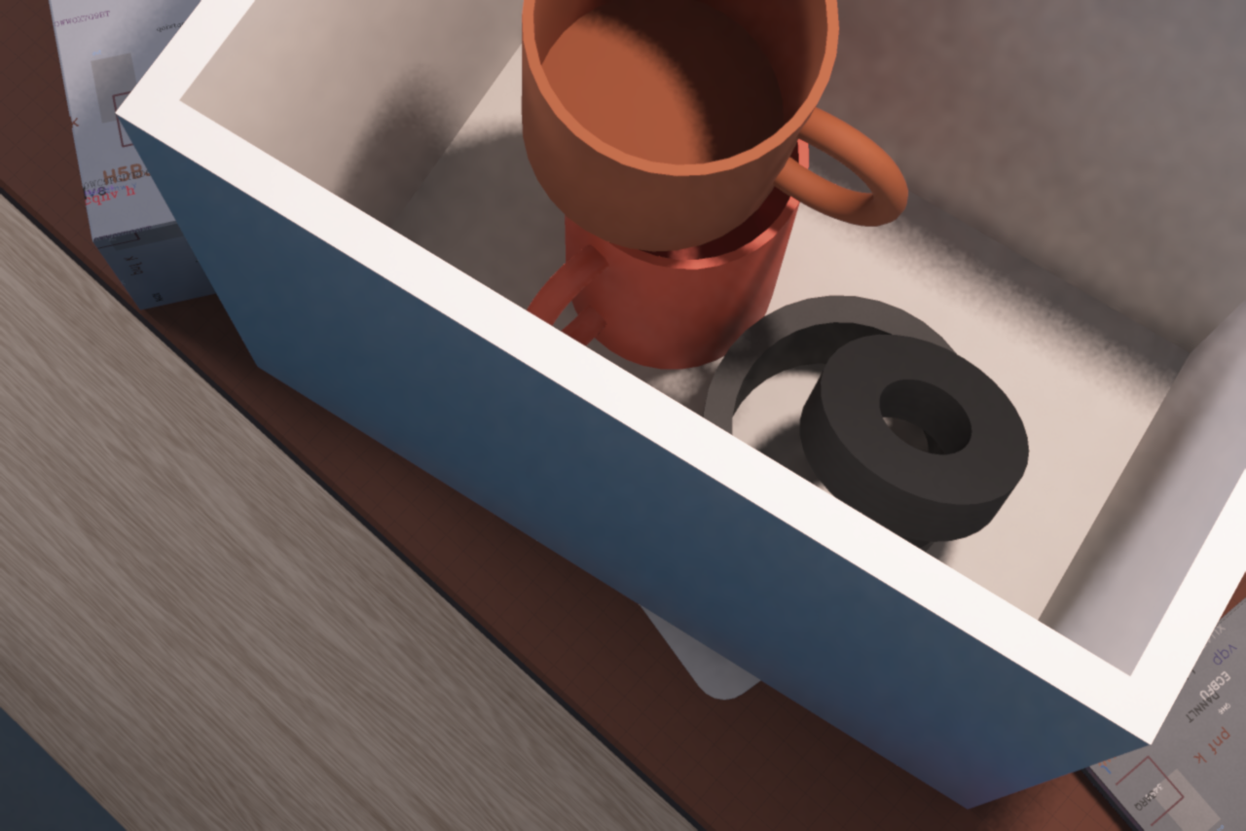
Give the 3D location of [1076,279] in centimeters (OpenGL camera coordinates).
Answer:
(16.8, 5.0, -70.1)

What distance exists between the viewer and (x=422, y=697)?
1.479 meters

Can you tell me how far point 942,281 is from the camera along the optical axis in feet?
2.318

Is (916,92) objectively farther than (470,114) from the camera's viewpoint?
No

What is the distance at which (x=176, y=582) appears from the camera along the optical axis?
4.921 feet

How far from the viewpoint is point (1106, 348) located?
701mm

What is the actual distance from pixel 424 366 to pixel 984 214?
0.257m

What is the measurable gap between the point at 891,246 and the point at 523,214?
139 millimetres

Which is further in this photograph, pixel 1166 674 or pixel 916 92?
pixel 916 92

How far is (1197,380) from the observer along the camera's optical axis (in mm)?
637

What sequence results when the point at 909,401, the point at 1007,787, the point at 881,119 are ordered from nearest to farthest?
the point at 1007,787, the point at 909,401, the point at 881,119

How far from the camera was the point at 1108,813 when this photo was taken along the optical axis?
2.158 ft

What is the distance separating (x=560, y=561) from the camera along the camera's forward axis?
26.69 inches

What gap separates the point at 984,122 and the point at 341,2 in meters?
0.224

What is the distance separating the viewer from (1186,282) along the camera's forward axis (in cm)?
65.6

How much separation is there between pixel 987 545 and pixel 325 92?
285 millimetres

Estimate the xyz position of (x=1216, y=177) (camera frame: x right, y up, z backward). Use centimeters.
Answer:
(18.4, 7.4, -58.6)

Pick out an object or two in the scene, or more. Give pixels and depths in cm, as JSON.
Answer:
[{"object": "mug", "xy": [688, 114], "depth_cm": 59.6}]
